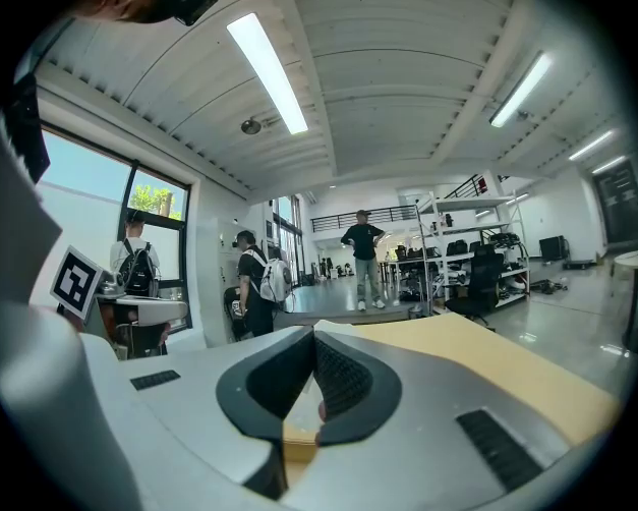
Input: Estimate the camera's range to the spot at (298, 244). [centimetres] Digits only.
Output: 501.0
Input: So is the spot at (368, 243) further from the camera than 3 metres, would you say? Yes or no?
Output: no
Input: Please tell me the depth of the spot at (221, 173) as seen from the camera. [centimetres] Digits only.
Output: 207.5
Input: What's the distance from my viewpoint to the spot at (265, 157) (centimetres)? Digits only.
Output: 199.8
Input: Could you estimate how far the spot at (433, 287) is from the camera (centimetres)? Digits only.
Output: 215.5
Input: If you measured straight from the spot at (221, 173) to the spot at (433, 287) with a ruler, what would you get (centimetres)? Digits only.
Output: 392.1
